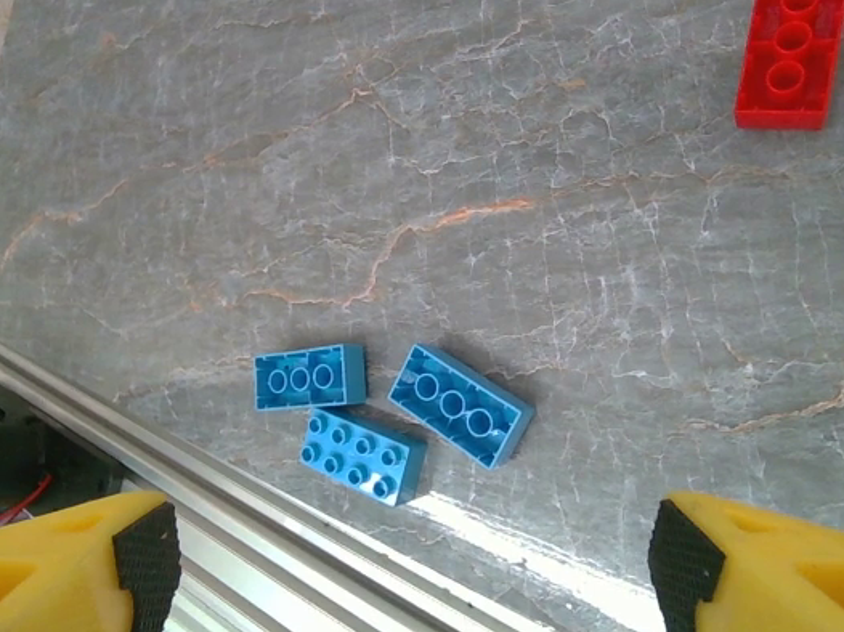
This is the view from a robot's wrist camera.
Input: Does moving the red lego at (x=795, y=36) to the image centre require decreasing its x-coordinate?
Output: yes
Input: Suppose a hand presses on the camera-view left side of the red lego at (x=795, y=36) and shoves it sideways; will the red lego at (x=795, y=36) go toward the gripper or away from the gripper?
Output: away from the gripper
